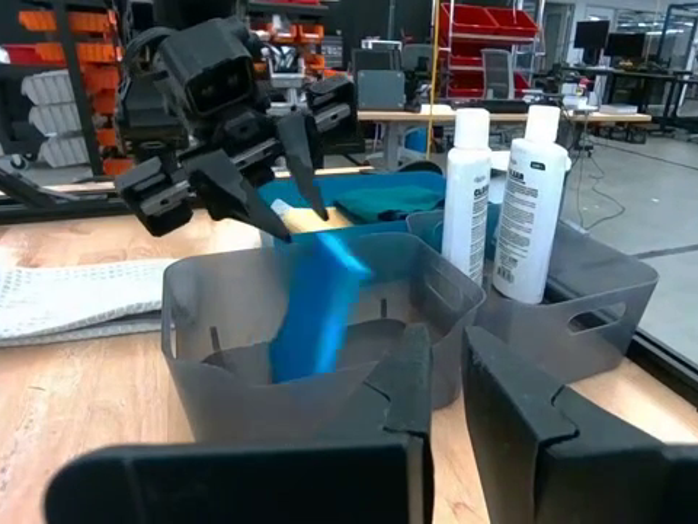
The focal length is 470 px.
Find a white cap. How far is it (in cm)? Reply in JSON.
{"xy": [471, 125], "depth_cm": 36.5}
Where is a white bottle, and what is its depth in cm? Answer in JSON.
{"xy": [540, 160], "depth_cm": 40.7}
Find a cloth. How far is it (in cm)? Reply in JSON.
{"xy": [51, 304], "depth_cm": 43.1}
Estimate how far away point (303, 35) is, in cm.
217.4
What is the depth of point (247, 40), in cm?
31.4
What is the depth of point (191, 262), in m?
0.334
